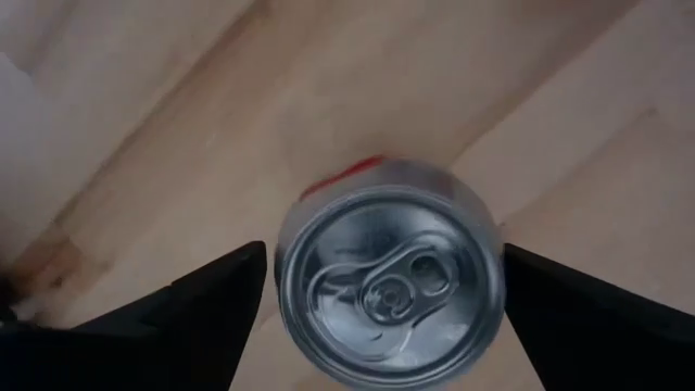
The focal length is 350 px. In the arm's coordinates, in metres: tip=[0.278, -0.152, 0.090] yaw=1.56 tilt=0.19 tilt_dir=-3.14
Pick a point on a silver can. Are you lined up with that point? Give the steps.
Silver can: at (389, 278)
Going straight down, the gripper lands at: (382, 260)
Offset right in the image ~ 0.000 m
Offset up in the image ~ 0.002 m
Image right, in the arm's axes = (cos(yaw), sin(yaw)) = (cos(1.56), sin(1.56)) = (0.011, 1.000)
Image up, in the arm's axes = (-sin(yaw), cos(yaw)) = (-1.000, 0.011)
Move = offset right * image right + offset up * image up = 0.000 * (0.011, 1.000) + 0.002 * (-1.000, 0.011) = (-0.002, 0.000) m
Target = tip + move = (0.278, -0.152) + (-0.002, 0.000) = (0.276, -0.152) m
Length of the move = sqrt((-0.002)**2 + 0.000**2) = 0.002 m
Lined up (within 0.02 m)? 0.002 < 0.02, so yes
